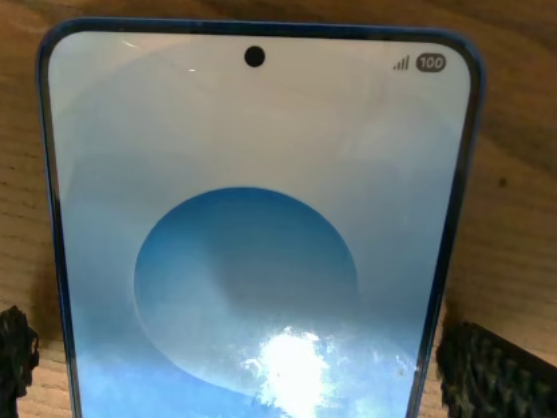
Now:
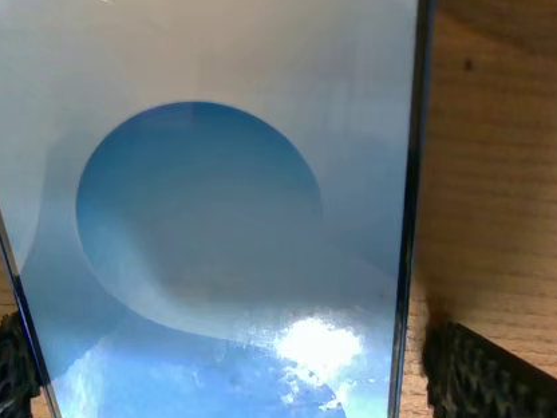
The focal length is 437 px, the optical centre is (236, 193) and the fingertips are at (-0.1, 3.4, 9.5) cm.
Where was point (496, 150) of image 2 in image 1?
[519, 258]
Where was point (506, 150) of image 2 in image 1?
[528, 259]
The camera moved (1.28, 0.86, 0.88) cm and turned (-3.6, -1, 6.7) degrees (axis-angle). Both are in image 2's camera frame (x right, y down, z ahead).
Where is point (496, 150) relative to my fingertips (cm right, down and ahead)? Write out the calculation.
In image 1: (519, 258)
Lens distortion: small
Corrected for the turn = (519, 258) rotated by (3.6, 1, -6.7) degrees = (533, 197)
Parallax in y = 197 - 150 = 47 px
Pixels from centre = 197 - 193 = 4 px
Depth = (focal length * move down - pixels from centre * move ahead) / parallax = (437 * 0.86 - 4 * 0.88) / 47 = (375.82 - 3.52) / 47 = 372.3 / 47 = 7.9 cm
Right of the camera = (x - centre x) * depth / focal length = (496 - 236) * 7.9 / 437 = 4.7 cm
Down from the camera = (y - centre y) * depth / focal length = (150 - 193) * 7.9 / 437 = -0.8 cm
Offset = (right, down, depth) - fingertips = (4.7, -0.8, 7.9) - (-0.1, 3.4, 9.5) = (4.8, -4.2, -1.6) cm
Between the fingers? no
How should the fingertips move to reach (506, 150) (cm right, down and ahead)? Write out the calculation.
In image 1: (528, 259)
Lens distortion: small
Corrected for the turn = (528, 259) rotated by (3.6, 1, -6.7) degrees = (542, 197)
Parallax in y = 197 - 150 = 47 px
Pixels from centre = 197 - 193 = 4 px
Depth = (focal length * move down - pixels from centre * move ahead) / parallax = (437 * 0.86 - 4 * 0.88) / 47 = (375.82 - 3.52) / 47 = 372.3 / 47 = 7.9 cm
Right of the camera = (x - centre x) * depth / focal length = (506 - 236) * 7.9 / 437 = 4.9 cm
Down from the camera = (y - centre y) * depth / focal length = (150 - 193) * 7.9 / 437 = -0.8 cm
Offset = (right, down, depth) - fingertips = (4.9, -0.8, 7.9) - (-0.1, 3.4, 9.5) = (5.0, -4.2, -1.6) cm
Between the fingers? no
